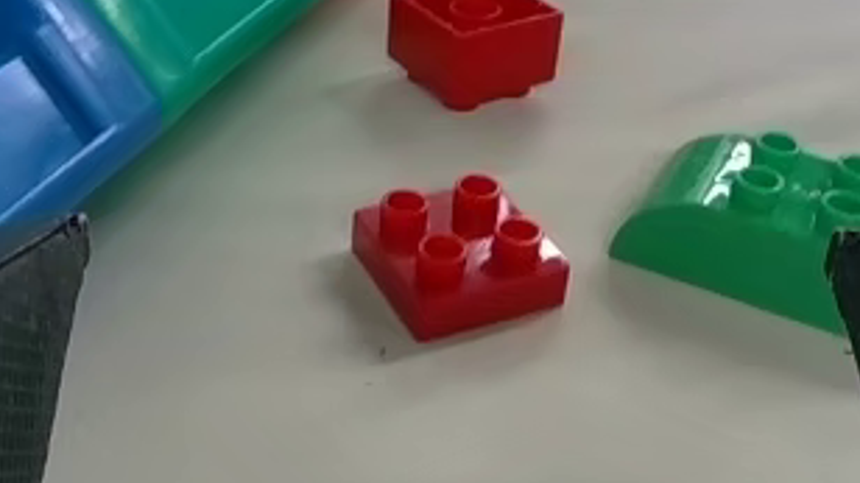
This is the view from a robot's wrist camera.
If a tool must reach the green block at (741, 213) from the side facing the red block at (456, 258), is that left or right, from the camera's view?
left
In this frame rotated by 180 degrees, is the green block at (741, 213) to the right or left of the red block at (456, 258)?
left
